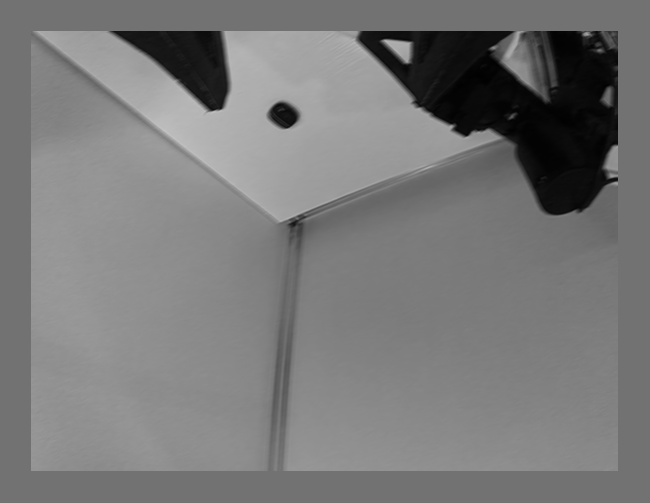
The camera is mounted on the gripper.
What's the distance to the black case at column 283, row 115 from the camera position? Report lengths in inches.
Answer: ~21.3 inches.
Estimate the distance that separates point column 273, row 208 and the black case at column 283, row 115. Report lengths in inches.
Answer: ~12.0 inches.
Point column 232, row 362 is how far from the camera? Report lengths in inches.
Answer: ~23.7 inches.
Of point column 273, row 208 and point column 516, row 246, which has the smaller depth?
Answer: Point column 516, row 246.
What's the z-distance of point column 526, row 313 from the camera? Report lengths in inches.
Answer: ~17.9 inches.
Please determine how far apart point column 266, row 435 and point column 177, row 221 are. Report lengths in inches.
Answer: ~19.7 inches.
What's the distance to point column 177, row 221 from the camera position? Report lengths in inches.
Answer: ~23.0 inches.
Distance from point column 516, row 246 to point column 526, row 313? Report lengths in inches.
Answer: ~5.2 inches.
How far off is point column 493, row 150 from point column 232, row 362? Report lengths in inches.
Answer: ~29.2 inches.
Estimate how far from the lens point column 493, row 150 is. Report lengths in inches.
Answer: ~24.5 inches.
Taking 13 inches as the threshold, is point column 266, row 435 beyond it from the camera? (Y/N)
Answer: Y.
